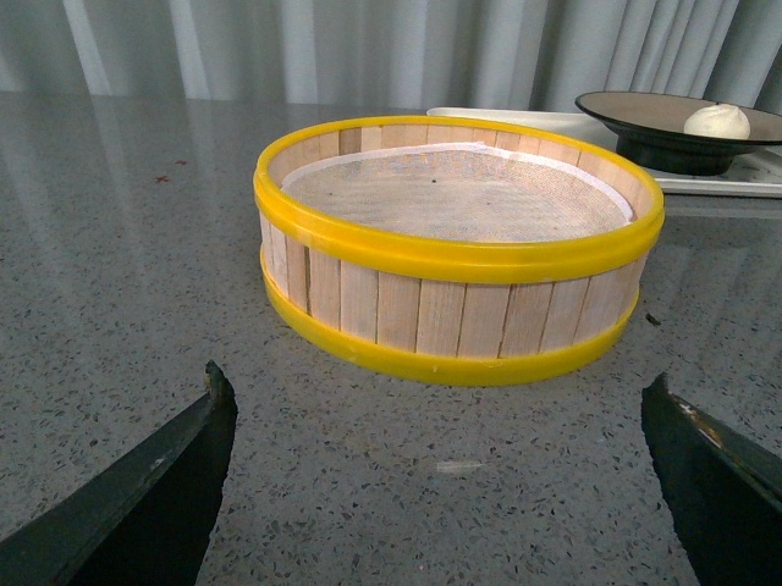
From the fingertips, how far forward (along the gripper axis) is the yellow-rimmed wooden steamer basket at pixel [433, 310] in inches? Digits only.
3.5

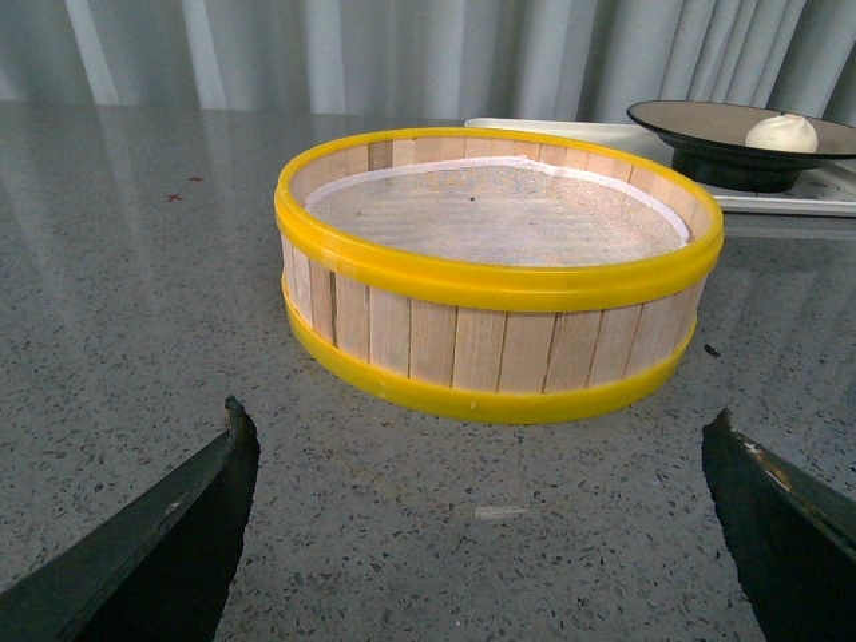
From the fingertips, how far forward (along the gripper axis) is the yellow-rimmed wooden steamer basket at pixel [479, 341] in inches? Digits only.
3.5

